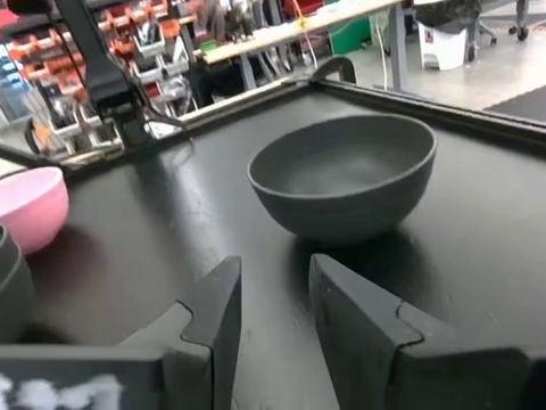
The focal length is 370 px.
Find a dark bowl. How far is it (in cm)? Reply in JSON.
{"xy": [340, 175], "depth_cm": 36.2}
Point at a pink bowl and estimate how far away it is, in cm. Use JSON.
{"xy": [36, 206], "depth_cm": 42.8}
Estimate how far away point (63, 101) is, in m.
2.410
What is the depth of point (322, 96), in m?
0.712
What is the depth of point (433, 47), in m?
3.147
